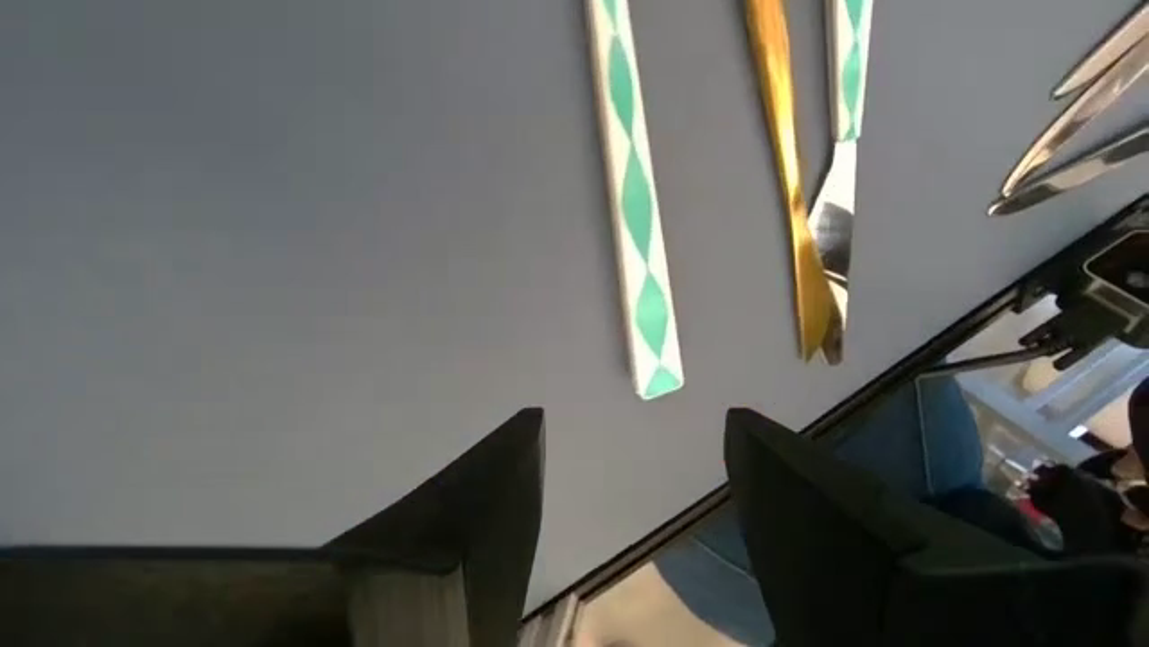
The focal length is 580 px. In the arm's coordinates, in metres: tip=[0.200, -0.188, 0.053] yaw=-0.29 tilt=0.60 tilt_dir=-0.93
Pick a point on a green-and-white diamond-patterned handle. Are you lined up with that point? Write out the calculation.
Green-and-white diamond-patterned handle: pixel (649, 304)
Where the gripper would land if lowered vertically: (502, 267)
Error right in the image ≈ 0.044 m
Error up in the image ≈ -0.024 m
Image right, in the arm's axes = (cos(yaw), sin(yaw)) = (cos(-0.29), sin(-0.29)) = (0.958, -0.286)
Image up, in the arm's axes = (-sin(yaw), cos(yaw)) = (0.286, 0.958)
Move = error right × image right + error up × image up = 0.044 × (0.958, -0.286) + (-0.024) × (0.286, 0.958) = (0.035, -0.036) m
Target = tip + move = (0.200, -0.188) + (0.035, -0.036) = (0.235, -0.224) m
Length of the move = √(0.035² + (-0.036)²) = 0.050 m
Lined up (within 0.02 m)? 0.050 ≥ 0.02, so no
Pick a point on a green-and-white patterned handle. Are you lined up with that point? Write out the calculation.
Green-and-white patterned handle: pixel (844, 60)
Where the gripper would land if lowered vertically: (502, 267)
Error right in the image ≈ 0.100 m
Error up in the image ≈ 0.040 m
Image right, in the arm's axes = (cos(yaw), sin(yaw)) = (cos(-0.29), sin(-0.29)) = (0.958, -0.286)
Image up, in the arm's axes = (-sin(yaw), cos(yaw)) = (0.286, 0.958)
Move = error right × image right + error up × image up = 0.100 × (0.958, -0.286) + 0.040 × (0.286, 0.958) = (0.107, 0.010) m
Target = tip + move = (0.200, -0.188) + (0.107, 0.010) = (0.307, -0.178) m
Length of the move = √(0.107² + 0.010²) = 0.107 m
Lined up (within 0.02 m)? 0.107 ≥ 0.02, so no
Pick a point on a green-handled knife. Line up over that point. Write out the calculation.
Green-handled knife: pixel (835, 252)
Where the gripper would land if lowered vertically: (502, 267)
Error right in the image ≈ 0.124 m
Error up in the image ≈ -0.029 m (measured in the arm's xy plane; from this camera angle, the point appears above the landing spot)
Image right, in the arm's axes = (cos(yaw), sin(yaw)) = (cos(-0.29), sin(-0.29)) = (0.958, -0.286)
Image up, in the arm's axes = (-sin(yaw), cos(yaw)) = (0.286, 0.958)
Move = error right × image right + error up × image up = 0.124 × (0.958, -0.286) + (-0.029) × (0.286, 0.958) = (0.110, -0.063) m
Target = tip + move = (0.200, -0.188) + (0.110, -0.063) = (0.310, -0.251) m
Length of the move = √(0.110² + (-0.063)²) = 0.127 m
Already lined up (within 0.02 m)? 0.127 ≥ 0.02, so no
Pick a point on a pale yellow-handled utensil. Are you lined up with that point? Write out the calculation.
Pale yellow-handled utensil: pixel (815, 308)
Where the gripper would land if lowered vertically: (502, 267)
Error right in the image ≈ 0.121 m
Error up in the image ≈ -0.052 m
Image right, in the arm's axes = (cos(yaw), sin(yaw)) = (cos(-0.29), sin(-0.29)) = (0.958, -0.286)
Image up, in the arm's axes = (-sin(yaw), cos(yaw)) = (0.286, 0.958)
Move = error right × image right + error up × image up = 0.121 × (0.958, -0.286) + (-0.052) × (0.286, 0.958) = (0.101, -0.084) m
Target = tip + move = (0.200, -0.188) + (0.101, -0.084) = (0.301, -0.272) m
Length of the move = √(0.101² + (-0.084)²) = 0.131 m
Lined up (within 0.02 m)? 0.131 ≥ 0.02, so no
